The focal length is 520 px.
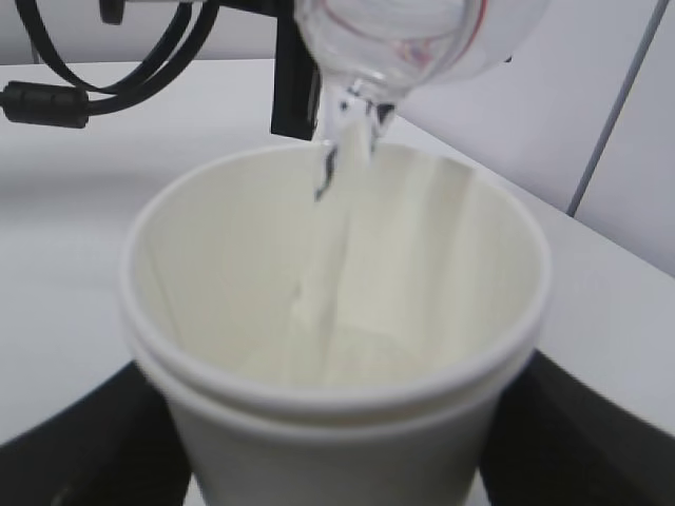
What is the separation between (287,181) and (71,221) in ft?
0.831

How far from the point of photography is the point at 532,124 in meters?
0.421

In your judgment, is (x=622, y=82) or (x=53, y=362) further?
(x=622, y=82)

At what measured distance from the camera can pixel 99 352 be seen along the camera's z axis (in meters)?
0.233

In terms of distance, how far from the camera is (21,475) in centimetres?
6.2

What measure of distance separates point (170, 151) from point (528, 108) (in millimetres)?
292

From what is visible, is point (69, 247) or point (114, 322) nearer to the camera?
point (114, 322)

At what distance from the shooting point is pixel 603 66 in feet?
1.193

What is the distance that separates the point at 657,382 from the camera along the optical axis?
0.257 m

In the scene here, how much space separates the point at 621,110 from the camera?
0.359 metres

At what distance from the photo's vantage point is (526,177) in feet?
1.428

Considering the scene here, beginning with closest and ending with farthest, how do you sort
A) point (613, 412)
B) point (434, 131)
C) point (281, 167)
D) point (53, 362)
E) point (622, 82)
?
point (613, 412)
point (281, 167)
point (53, 362)
point (622, 82)
point (434, 131)

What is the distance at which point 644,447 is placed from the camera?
67 mm

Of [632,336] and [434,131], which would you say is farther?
[434,131]

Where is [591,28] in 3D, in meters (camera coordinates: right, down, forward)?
(0.176, -0.143, 0.366)

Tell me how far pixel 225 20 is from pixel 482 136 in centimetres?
36.0

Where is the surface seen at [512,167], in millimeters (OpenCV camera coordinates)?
(148, -57, 446)

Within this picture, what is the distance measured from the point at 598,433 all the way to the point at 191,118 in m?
0.467

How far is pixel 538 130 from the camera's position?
41.7cm

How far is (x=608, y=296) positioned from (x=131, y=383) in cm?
30.1

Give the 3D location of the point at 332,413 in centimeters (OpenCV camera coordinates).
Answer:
(-0.1, 2.1, 6.0)

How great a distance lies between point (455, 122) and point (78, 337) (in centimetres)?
37.5

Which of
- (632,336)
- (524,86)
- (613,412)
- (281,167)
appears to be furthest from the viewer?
(524,86)
